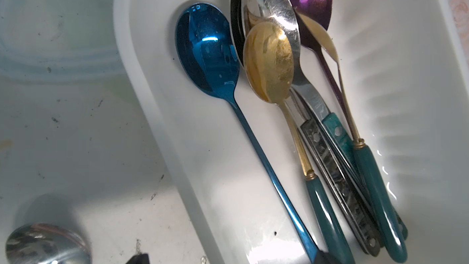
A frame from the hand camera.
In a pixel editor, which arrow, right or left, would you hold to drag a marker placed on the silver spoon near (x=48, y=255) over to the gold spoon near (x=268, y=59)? right
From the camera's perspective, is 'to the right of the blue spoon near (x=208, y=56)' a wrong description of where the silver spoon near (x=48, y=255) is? yes
